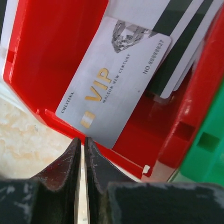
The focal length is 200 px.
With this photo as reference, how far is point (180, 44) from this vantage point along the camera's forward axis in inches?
5.39

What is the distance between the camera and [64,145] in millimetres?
214

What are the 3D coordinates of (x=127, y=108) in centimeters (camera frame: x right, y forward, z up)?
(1.0, 14.0, 0.3)

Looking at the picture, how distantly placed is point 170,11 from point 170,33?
1.4 cm

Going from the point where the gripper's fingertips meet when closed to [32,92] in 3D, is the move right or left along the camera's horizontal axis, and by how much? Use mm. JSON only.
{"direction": "left", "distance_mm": 39}

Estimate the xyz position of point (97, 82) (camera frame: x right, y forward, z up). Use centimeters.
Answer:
(-1.1, 14.9, 2.2)

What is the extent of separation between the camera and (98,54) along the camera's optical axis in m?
0.152

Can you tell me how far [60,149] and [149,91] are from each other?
4.75 inches

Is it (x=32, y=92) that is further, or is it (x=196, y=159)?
(x=32, y=92)

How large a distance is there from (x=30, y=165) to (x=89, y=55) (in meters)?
0.161

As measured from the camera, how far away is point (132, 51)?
0.144 m

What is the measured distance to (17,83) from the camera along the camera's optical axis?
0.438 feet

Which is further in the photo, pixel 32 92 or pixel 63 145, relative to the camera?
pixel 63 145

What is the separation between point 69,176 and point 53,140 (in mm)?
149

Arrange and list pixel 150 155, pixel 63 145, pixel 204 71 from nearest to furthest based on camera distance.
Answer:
pixel 204 71, pixel 150 155, pixel 63 145

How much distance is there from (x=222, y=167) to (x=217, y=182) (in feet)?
0.074

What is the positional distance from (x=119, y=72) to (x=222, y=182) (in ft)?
0.315

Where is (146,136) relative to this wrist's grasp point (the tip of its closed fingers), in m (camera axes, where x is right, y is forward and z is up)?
(0.047, 0.005, 0.003)

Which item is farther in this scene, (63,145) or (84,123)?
(63,145)

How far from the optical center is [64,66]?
0.164 meters

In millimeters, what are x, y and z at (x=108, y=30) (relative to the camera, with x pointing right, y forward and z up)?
(-3, 152, 61)

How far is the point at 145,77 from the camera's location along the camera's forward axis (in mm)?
140

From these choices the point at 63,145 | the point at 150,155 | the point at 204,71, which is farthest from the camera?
the point at 63,145

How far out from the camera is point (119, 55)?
14.7 cm

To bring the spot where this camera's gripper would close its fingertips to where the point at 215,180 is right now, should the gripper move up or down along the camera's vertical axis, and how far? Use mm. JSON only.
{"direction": "down", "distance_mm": 21}

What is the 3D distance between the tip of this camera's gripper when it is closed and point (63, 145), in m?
0.076

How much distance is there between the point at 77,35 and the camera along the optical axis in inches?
6.42
